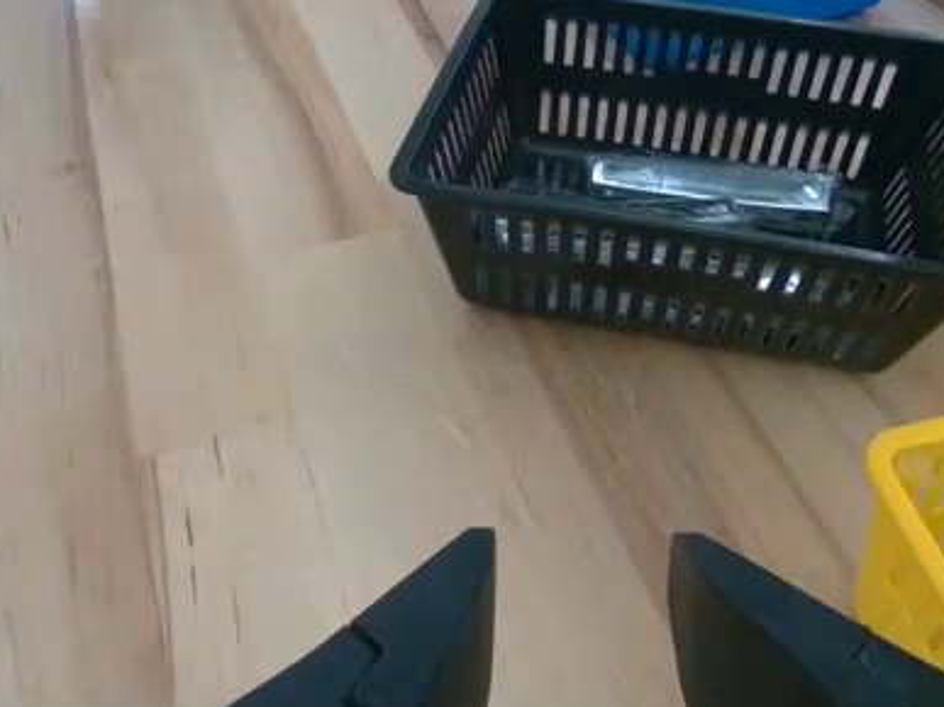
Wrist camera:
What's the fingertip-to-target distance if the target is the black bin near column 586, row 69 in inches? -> 8.5
